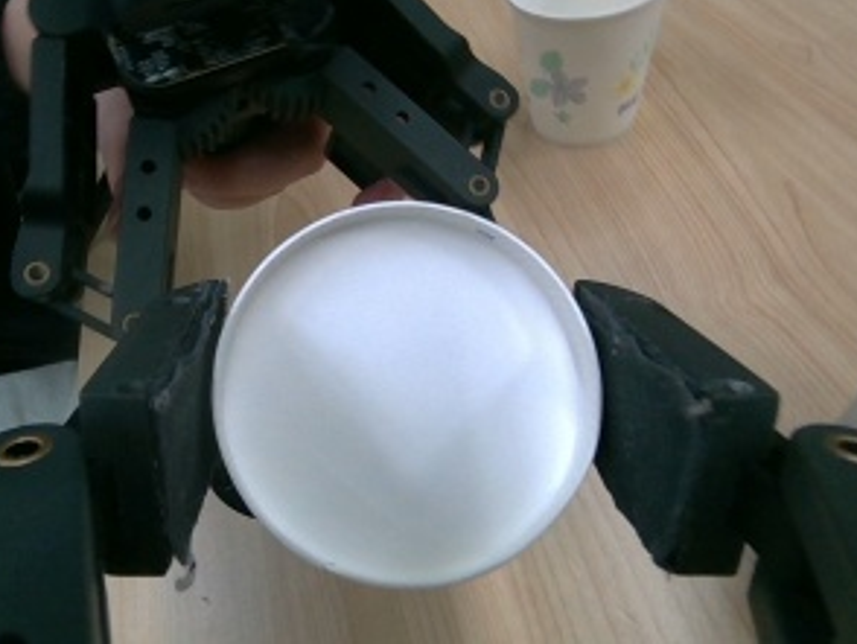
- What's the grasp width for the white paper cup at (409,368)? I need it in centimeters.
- Approximately 5.1 cm.
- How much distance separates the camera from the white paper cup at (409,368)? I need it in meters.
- Approximately 0.087 m.
